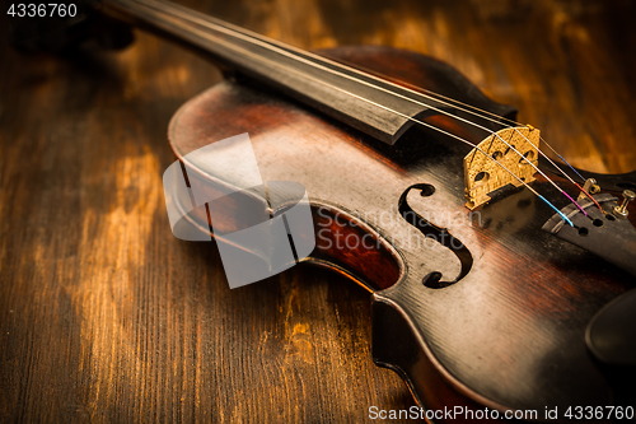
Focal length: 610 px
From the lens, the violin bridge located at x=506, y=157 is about 30 cm away.
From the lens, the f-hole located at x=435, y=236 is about 29 cm away.
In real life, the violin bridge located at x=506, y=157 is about 5 cm long.
